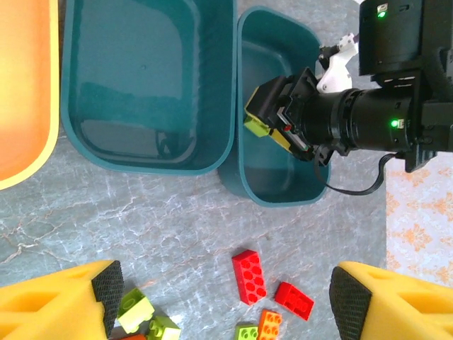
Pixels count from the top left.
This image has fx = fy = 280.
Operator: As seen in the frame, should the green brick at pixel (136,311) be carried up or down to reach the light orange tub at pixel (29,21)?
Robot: up
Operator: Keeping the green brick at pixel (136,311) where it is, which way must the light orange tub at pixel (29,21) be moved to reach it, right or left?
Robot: right
